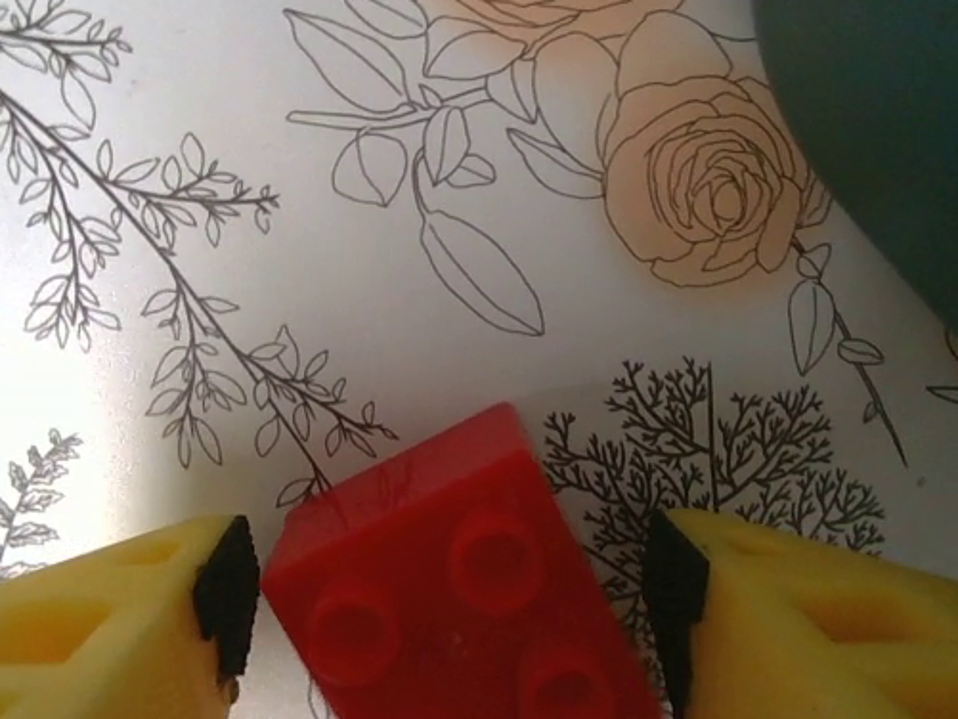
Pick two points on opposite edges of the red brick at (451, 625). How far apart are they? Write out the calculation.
Real span ~ 3.1 cm
Opposite edges: (321, 692), (586, 558)
Apparent span = sqrt((586 - 321)**2 + (692 - 558)**2) = 297 px
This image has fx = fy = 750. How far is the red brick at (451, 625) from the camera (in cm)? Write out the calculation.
Depth = focal length * real span / apparent span = 750 * 3.1 / 297 = 7.8 cm
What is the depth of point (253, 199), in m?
0.09
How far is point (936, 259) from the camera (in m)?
0.09
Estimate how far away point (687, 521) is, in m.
0.09
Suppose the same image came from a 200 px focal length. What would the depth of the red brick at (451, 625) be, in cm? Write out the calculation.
Depth = focal length * real span / apparent span = 200 * 3.1 / 297 = 2.1 cm
